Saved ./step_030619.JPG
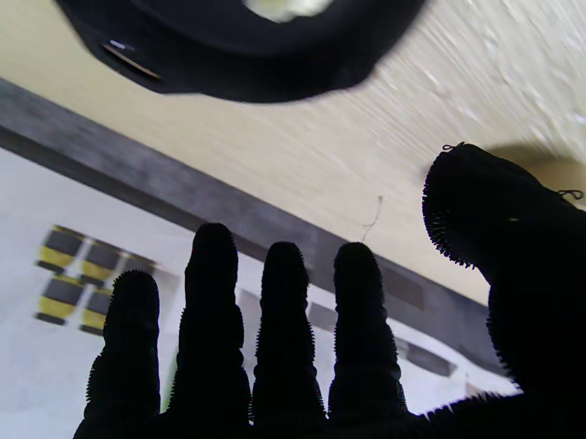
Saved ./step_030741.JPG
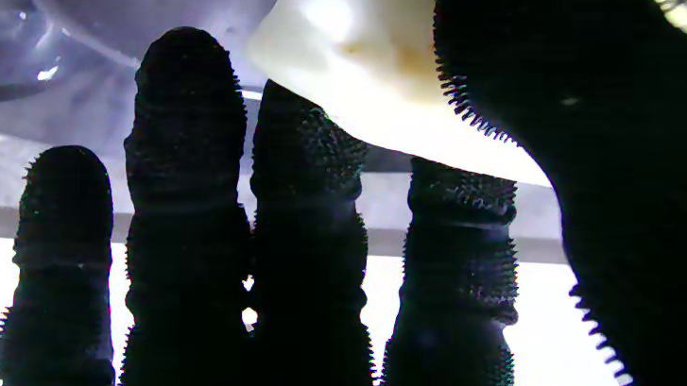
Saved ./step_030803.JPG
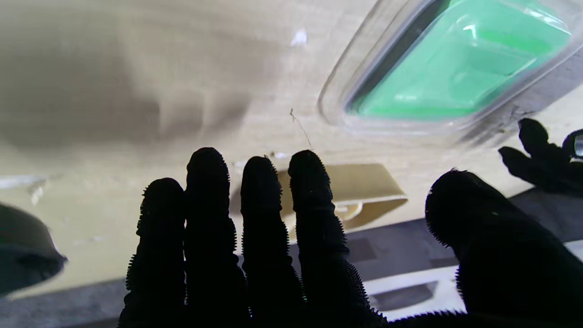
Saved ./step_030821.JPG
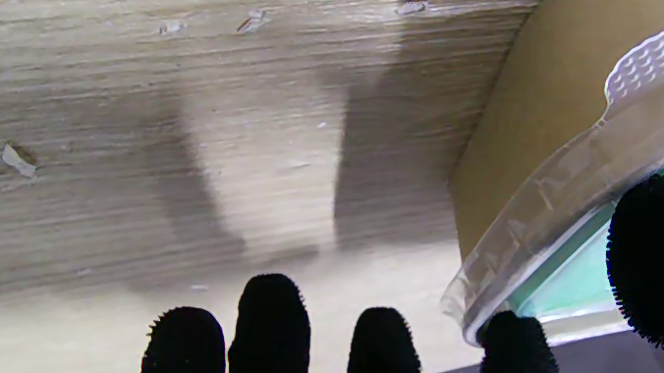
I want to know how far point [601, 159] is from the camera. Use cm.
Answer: 8.0 cm.
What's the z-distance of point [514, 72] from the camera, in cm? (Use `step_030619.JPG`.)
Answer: 20.7 cm.
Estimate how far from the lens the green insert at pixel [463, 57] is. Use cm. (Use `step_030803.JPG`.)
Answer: 16.9 cm.
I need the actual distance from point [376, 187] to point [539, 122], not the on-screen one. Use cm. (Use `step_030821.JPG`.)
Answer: 6.0 cm.
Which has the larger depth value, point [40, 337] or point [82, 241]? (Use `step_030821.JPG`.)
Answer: Point [40, 337].
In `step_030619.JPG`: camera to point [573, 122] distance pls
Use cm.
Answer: 23.2 cm.
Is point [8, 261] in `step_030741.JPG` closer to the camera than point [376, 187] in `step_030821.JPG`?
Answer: No.
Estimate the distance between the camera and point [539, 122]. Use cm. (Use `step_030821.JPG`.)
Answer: 9.8 cm.
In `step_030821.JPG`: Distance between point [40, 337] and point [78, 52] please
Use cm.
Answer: 13.5 cm.
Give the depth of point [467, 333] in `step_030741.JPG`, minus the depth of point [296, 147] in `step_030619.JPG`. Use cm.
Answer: -24.7 cm.
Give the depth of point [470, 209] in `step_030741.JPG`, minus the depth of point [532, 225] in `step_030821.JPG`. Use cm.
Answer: 2.2 cm.
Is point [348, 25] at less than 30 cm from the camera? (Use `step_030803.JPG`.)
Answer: Yes.
